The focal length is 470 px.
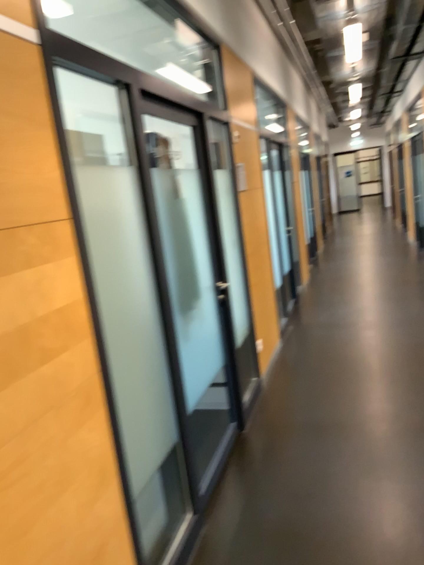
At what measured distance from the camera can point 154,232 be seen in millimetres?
2080

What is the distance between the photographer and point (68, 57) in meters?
1.57

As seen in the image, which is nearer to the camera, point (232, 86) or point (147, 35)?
point (232, 86)

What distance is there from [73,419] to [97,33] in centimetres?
355

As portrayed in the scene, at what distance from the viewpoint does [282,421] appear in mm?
3221

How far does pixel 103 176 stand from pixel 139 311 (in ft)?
1.81

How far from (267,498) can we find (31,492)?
62.1 inches

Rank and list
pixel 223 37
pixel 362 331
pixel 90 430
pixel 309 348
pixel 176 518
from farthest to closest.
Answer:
pixel 362 331 → pixel 309 348 → pixel 223 37 → pixel 176 518 → pixel 90 430

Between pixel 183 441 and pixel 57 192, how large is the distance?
1354mm

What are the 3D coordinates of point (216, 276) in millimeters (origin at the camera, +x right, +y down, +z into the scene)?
(34, -3, 2979)

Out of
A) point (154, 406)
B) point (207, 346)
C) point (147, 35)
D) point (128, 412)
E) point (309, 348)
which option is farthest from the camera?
point (309, 348)

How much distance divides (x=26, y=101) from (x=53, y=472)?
101 cm

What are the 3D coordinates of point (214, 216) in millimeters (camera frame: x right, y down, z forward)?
(21, -396, 3129)

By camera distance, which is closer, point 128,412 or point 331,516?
point 128,412

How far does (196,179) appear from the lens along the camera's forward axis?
2.81m

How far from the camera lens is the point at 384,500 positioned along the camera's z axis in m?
2.33

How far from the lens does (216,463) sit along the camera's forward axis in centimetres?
271

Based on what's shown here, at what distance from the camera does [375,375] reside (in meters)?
3.81

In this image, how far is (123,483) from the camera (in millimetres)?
1689

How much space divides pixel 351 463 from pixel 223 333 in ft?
3.47

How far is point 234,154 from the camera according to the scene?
364 cm

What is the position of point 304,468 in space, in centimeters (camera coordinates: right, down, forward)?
(53, 108, 268)

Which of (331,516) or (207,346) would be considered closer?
(331,516)
